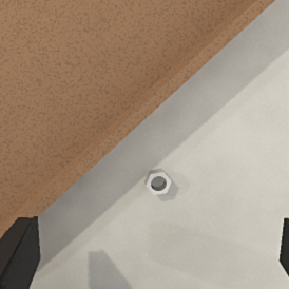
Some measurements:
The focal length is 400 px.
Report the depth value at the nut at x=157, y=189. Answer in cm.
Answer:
approximately 17.2 cm
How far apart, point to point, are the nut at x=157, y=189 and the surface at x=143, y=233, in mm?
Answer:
approximately 23 mm
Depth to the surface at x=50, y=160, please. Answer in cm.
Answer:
approximately 16.2 cm
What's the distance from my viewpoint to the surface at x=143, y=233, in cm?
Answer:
approximately 18.0 cm
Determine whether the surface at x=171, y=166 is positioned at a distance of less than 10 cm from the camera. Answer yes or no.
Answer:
no
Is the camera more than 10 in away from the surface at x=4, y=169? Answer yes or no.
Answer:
no
